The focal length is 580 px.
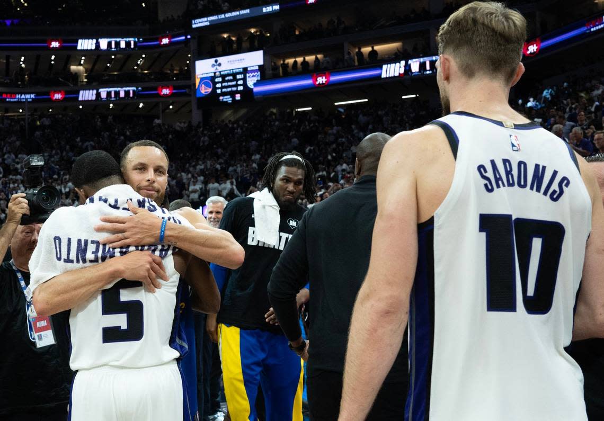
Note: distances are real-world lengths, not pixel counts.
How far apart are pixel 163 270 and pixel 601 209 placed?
66.8 inches

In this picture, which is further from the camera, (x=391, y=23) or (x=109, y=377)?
(x=391, y=23)

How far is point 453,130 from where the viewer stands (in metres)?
1.57

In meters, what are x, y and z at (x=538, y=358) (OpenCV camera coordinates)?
(0.60, 0.38, 1.49)

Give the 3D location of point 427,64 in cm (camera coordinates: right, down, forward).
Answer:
(507, -590, 2359)

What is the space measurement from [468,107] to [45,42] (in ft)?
121

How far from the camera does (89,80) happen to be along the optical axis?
35219 mm

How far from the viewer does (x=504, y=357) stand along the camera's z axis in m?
1.49

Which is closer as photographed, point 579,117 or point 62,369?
point 62,369

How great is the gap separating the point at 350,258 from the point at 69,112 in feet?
126

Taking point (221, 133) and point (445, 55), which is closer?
point (445, 55)

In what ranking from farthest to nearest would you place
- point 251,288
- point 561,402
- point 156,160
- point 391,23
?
point 391,23 → point 251,288 → point 156,160 → point 561,402

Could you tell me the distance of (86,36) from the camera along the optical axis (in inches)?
1388

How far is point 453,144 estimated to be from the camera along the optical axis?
5.07 feet

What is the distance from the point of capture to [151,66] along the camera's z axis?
3875cm

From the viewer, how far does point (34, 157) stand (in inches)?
135

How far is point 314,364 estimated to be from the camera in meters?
2.69

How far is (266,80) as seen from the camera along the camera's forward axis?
2834cm

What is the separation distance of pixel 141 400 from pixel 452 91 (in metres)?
1.68

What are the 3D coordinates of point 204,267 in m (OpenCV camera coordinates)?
(-0.47, 0.27, 2.79)

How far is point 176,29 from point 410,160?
35.0 m

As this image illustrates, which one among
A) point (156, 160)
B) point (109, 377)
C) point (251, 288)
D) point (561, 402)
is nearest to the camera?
point (561, 402)

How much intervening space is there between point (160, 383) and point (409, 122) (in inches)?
875
